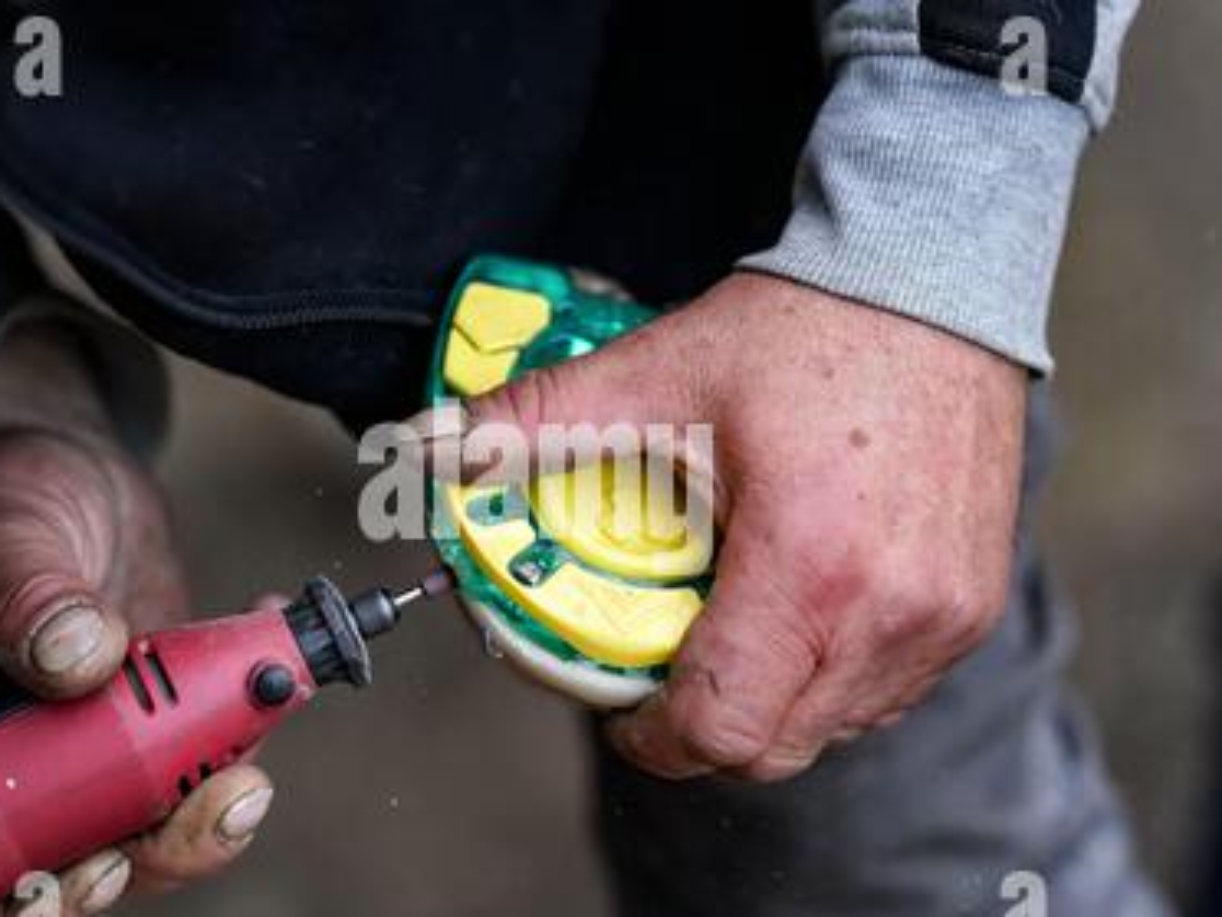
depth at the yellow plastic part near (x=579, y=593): 788 millimetres.
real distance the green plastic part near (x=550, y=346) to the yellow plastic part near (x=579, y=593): 77 millimetres.
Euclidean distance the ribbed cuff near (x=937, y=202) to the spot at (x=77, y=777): 257 millimetres.
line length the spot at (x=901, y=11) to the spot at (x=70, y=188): 218 millimetres.
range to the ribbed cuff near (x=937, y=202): 790 millimetres.
